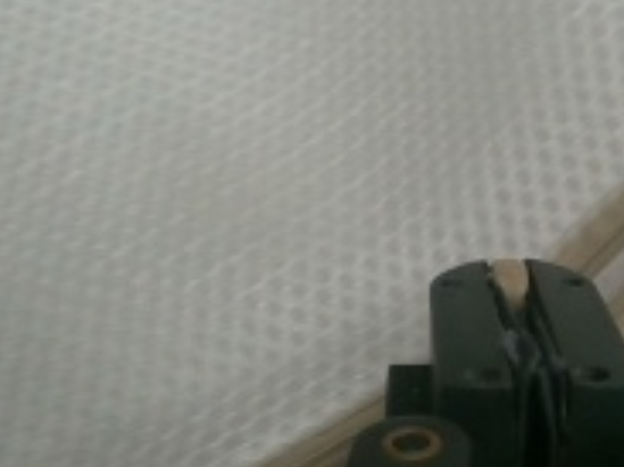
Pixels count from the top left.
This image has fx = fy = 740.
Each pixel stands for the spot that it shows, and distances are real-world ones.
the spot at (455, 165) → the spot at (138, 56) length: 64 mm
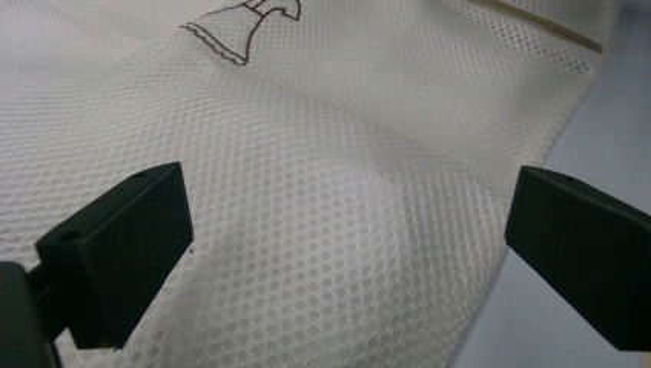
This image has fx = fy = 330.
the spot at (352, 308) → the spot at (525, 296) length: 79 mm
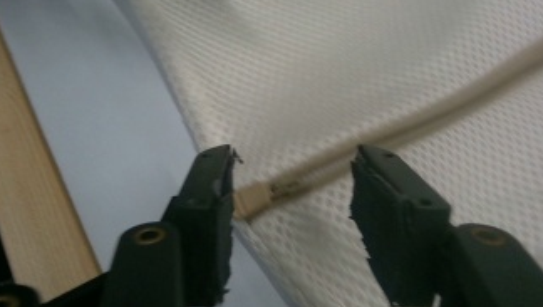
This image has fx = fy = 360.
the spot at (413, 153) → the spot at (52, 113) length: 155 mm
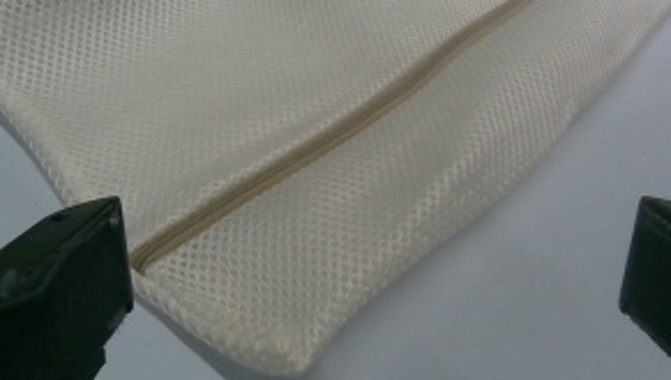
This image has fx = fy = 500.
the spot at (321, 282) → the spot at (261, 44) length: 145 mm
